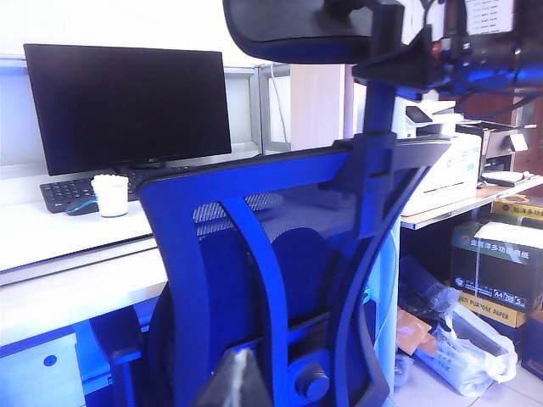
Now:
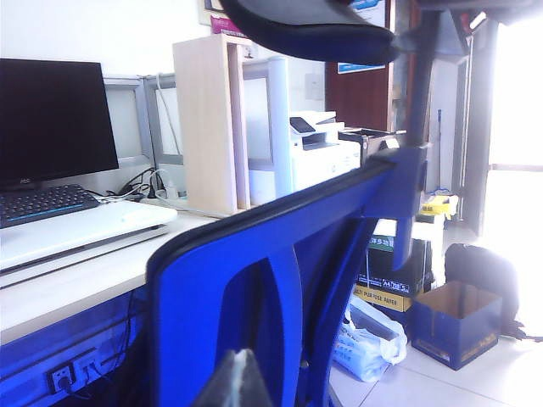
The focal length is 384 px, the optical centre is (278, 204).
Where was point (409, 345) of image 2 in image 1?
[519, 365]
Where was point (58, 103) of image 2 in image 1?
[183, 89]
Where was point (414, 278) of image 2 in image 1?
[534, 292]
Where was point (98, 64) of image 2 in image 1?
[220, 53]
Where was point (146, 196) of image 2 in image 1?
hidden
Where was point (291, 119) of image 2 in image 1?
[407, 108]
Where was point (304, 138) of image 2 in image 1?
[418, 129]
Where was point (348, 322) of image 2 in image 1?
[449, 330]
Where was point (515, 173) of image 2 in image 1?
out of view
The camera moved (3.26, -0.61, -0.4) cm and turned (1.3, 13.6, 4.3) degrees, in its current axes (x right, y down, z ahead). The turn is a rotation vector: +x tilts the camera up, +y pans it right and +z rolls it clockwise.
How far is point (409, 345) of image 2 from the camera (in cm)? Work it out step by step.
In image 1: (519, 365)
Lens distortion: small
Corrected for the turn = (519, 365) rotated by (-1.3, -13.6, -4.3) degrees = (418, 343)
Disparity in x = 418 − 409 = 9 px, too small to triangulate
Estimated depth ≈ 159.4 cm
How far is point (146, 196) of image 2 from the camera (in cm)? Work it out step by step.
In image 1: hidden, so can't triangulate
Estimated depth ≈ 124.9 cm
